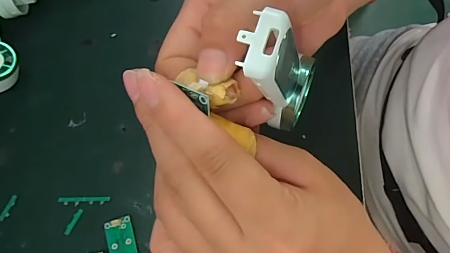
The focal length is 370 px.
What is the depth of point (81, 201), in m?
0.27
